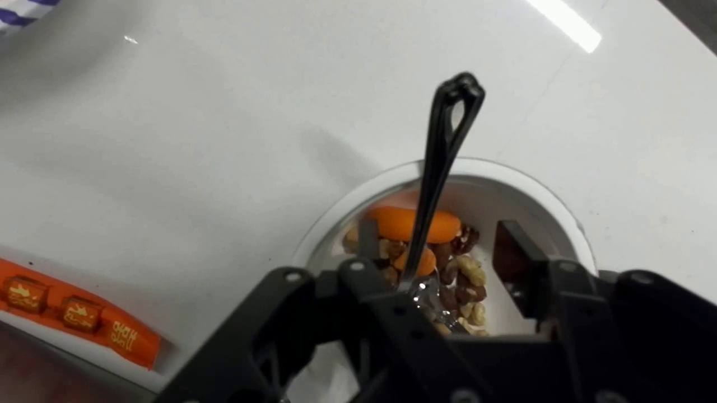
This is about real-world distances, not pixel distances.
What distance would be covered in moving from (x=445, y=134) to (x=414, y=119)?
0.067 m

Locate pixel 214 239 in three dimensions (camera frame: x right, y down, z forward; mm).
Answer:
(-81, 20, 227)

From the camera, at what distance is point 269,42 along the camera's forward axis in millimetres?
210

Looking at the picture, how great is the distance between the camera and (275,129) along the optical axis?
0.219 m

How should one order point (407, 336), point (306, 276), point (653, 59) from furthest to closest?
point (653, 59)
point (306, 276)
point (407, 336)

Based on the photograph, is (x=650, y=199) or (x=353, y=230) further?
(x=650, y=199)

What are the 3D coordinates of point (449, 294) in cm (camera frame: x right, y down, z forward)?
(5.2, 5.4, 24.4)

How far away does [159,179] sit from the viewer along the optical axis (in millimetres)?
217

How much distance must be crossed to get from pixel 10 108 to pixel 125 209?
70 millimetres

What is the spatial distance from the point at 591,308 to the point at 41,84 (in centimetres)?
24.8

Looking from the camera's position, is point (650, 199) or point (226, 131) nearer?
point (226, 131)

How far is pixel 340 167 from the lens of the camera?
0.748ft

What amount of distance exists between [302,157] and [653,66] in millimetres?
211

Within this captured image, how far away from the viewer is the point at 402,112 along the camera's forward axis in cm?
22.6

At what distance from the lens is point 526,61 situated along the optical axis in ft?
0.753

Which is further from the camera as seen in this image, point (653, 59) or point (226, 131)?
point (653, 59)

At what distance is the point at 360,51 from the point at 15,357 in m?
0.238

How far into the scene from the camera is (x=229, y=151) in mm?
218

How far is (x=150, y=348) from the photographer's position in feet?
0.699

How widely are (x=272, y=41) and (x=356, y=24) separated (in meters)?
0.044

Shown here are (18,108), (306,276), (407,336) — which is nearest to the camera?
(407,336)

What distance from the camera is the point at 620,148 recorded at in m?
0.248

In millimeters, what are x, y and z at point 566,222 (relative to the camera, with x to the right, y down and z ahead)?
(96, 9, 194)
